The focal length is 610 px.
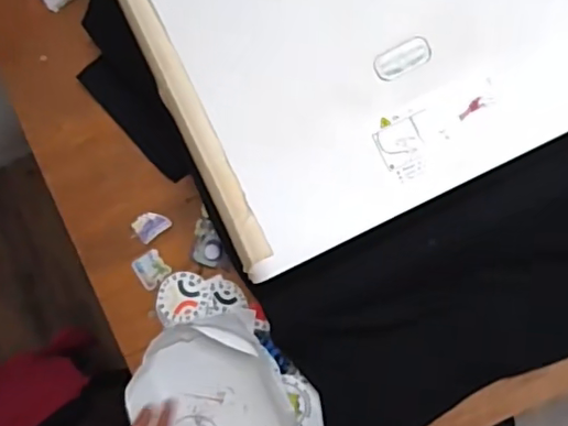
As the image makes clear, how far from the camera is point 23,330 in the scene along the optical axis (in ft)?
5.527

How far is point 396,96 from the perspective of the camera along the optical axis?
546 millimetres

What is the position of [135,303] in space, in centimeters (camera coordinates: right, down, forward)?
(-17.8, 11.4, 75.3)

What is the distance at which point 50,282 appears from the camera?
1.644 meters

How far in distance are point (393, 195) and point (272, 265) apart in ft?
0.405

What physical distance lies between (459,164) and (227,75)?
22.3 centimetres

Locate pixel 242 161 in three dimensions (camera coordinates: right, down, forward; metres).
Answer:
(-0.035, -0.043, 0.559)

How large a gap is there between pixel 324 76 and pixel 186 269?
29.1cm

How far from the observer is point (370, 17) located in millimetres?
560

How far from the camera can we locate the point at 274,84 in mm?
571

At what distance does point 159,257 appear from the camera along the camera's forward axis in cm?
72.7

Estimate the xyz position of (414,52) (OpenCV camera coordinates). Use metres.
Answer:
(0.115, -0.136, 0.546)

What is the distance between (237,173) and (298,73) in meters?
0.106

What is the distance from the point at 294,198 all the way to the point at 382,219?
0.264 feet

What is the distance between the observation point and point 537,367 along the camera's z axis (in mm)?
638

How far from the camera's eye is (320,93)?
1.841ft

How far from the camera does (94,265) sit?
2.446ft

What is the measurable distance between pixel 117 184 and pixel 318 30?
0.326m
